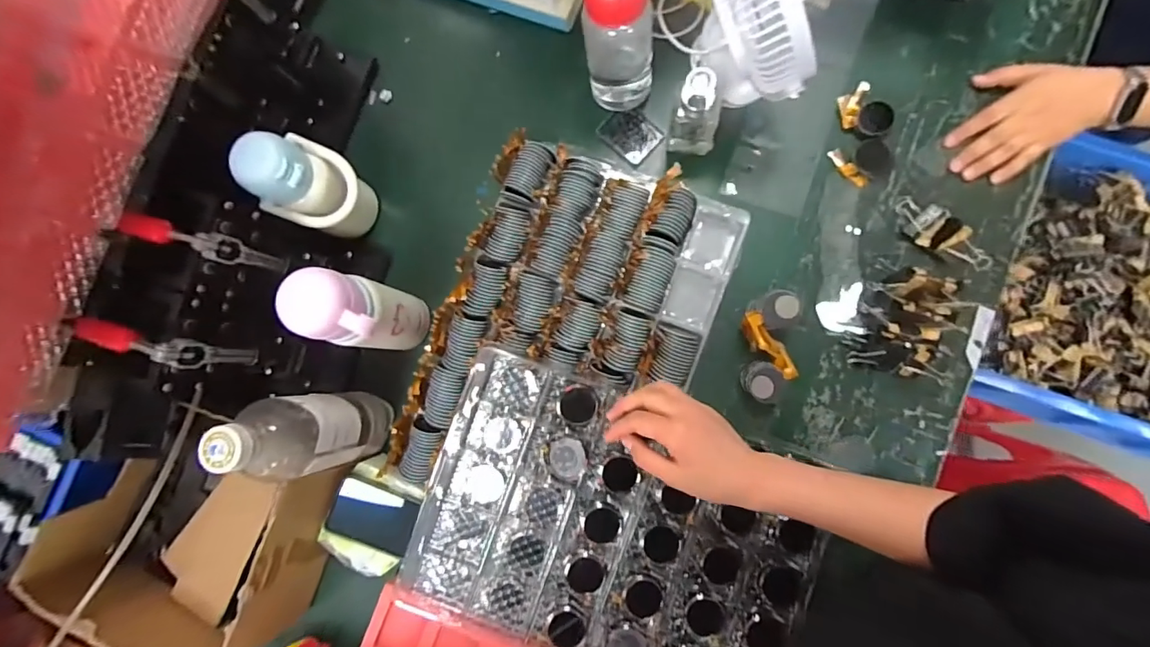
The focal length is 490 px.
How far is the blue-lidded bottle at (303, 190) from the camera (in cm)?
56.7
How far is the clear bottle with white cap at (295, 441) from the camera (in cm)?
52.4
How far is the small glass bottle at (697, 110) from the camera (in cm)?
56.8
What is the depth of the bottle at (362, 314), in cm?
52.4
